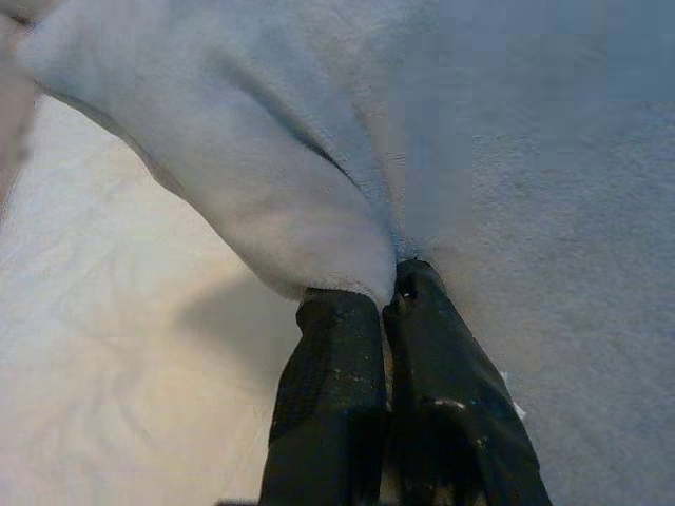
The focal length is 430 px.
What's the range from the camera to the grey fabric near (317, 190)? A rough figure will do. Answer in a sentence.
The distance between the lens and the grey fabric near (317, 190) is 9 centimetres.
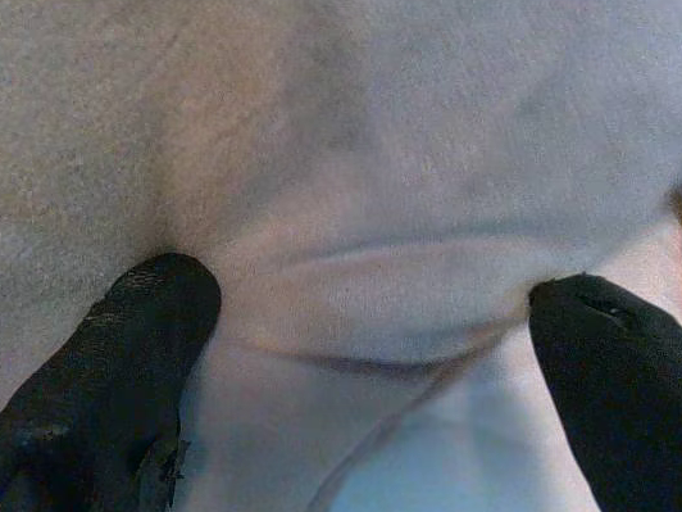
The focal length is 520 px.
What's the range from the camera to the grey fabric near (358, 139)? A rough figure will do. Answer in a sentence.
The distance between the lens and the grey fabric near (358, 139) is 9 centimetres.
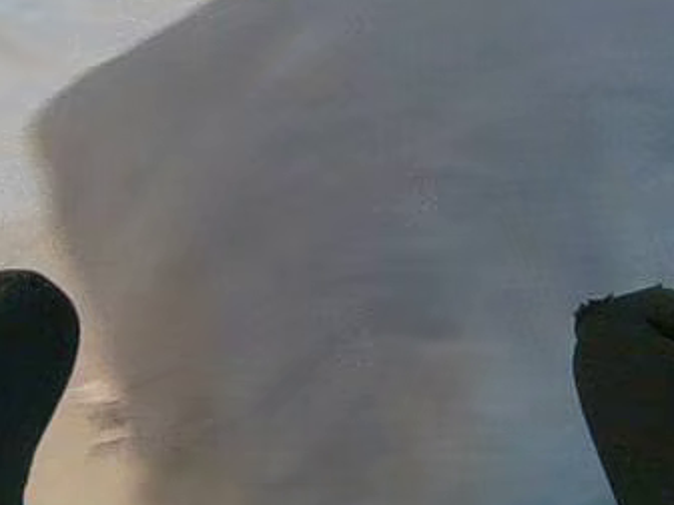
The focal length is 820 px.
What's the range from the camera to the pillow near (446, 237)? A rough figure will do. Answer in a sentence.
The distance between the lens and the pillow near (446, 237) is 17 centimetres.
